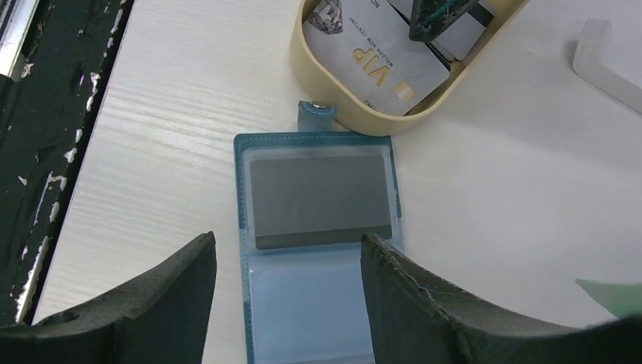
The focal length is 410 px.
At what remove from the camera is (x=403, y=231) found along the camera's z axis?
0.269 metres

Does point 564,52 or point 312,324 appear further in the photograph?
point 564,52

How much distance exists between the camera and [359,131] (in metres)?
0.266

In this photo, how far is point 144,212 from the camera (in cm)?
23.4

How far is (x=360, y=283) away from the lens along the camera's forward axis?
0.804ft

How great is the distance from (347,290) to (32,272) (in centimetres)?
17.8

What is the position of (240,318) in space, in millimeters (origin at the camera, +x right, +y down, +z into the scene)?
(-48, 80, 235)

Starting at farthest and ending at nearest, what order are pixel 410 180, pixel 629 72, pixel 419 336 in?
pixel 629 72
pixel 410 180
pixel 419 336

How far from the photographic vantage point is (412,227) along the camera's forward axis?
271 mm

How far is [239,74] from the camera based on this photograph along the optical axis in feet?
0.866

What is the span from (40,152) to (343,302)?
197 millimetres

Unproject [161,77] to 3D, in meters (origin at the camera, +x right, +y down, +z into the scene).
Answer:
(-0.101, -0.066, 0.252)

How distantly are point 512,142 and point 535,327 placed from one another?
0.858 feet

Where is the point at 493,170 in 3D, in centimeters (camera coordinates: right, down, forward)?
(12.0, -0.8, 29.4)

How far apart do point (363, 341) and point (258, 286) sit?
6.9cm

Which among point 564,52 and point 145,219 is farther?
point 564,52

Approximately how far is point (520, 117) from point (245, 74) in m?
0.199

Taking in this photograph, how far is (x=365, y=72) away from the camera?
10.95 inches

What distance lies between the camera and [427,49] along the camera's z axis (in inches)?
11.21

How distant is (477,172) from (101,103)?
249 mm

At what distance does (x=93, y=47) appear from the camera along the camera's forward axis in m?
0.245

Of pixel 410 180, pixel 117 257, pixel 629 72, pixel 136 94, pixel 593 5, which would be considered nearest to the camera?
pixel 117 257
